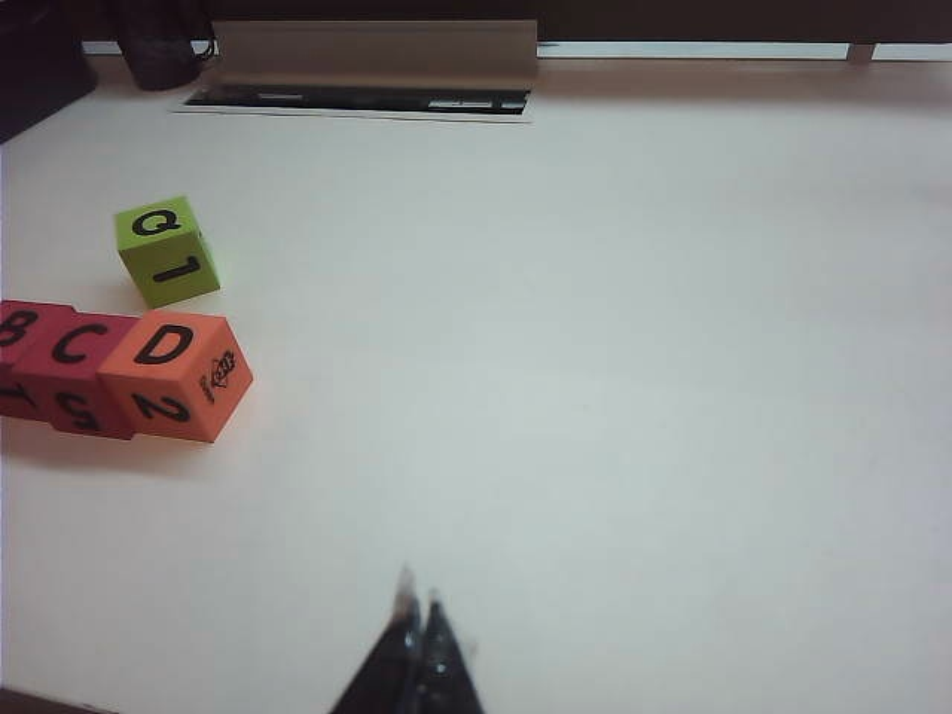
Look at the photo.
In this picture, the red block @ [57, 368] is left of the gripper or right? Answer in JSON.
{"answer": "left"}

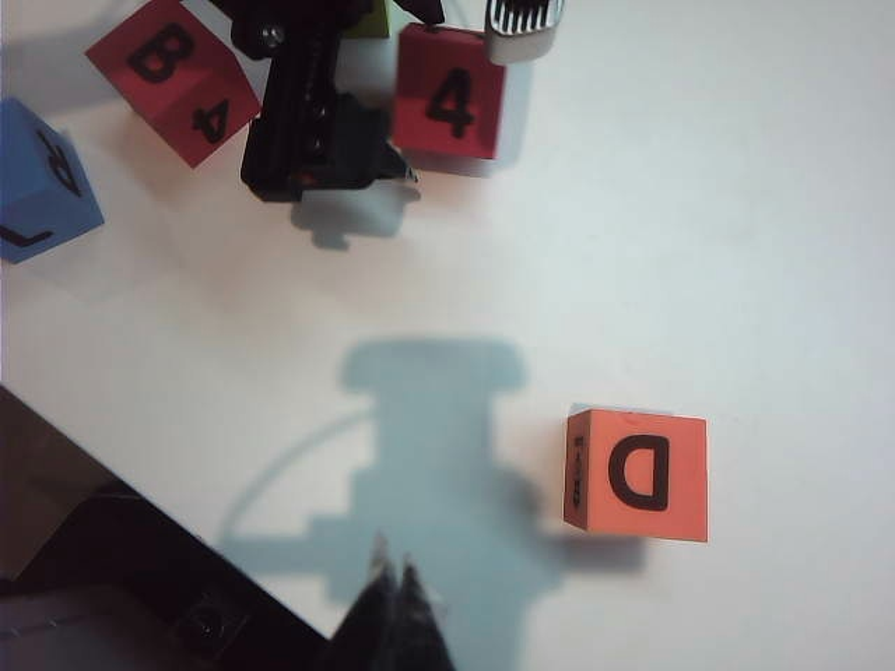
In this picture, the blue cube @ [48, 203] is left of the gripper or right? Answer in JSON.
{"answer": "left"}

